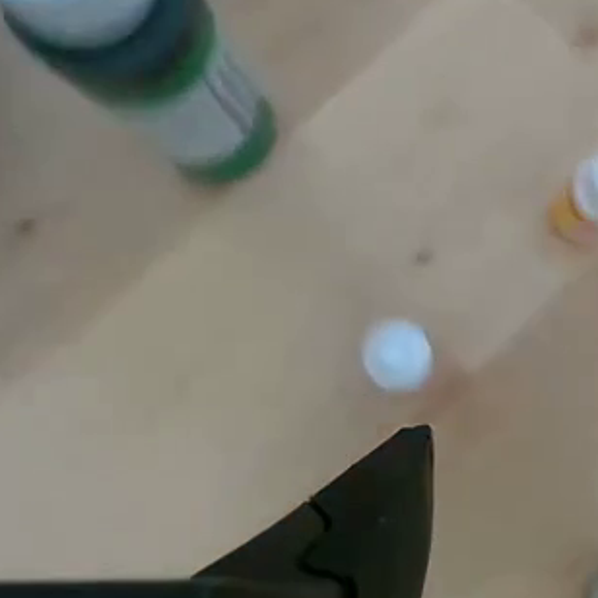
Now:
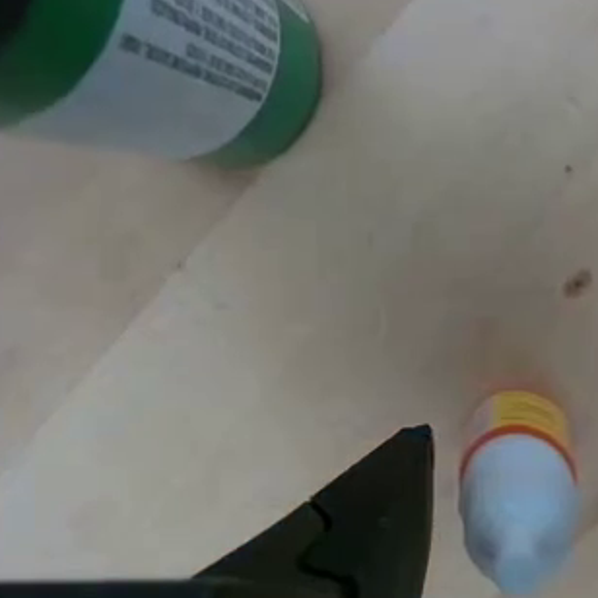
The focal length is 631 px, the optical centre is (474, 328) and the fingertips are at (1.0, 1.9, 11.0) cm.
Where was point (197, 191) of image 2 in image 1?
[187, 198]
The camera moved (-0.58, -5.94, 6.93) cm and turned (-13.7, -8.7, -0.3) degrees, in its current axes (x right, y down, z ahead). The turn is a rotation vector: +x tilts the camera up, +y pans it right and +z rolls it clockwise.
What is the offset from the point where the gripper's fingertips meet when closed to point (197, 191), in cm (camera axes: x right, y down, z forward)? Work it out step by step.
In image 1: (187, 198)
Lens distortion: small
Corrected for the turn = (187, 198) rotated by (13.7, 8.7, 0.3) degrees = (280, 40)
Parallax in y = 40 − 191 = -151 px
Pixels from centre = 40 − 328 = -288 px
Depth = (focal length × move down − pixels from centre × move ahead) / parallax = (631 × (-5.94) − (-288) × 6.93) / (-151) = (-3748.14 − (-1995.84)) / (-151) = -1752.3 / (-151) = 11.6 cm
Right of the camera = (x − centre x) × depth / focal length = (197 − 474) × 11.6 / 631 = -5.1 cm
Down from the camera = (y − centre y) × depth / focal length = (191 − 328) × 11.6 / 631 = -2.5 cm
From the fingertips = (right, down, depth) − fingertips = (-5.1, -2.5, 11.6) − (1.0, 1.9, 11.0) = (-6.1, -4.4, 0.6) cm
Between the fingers? no
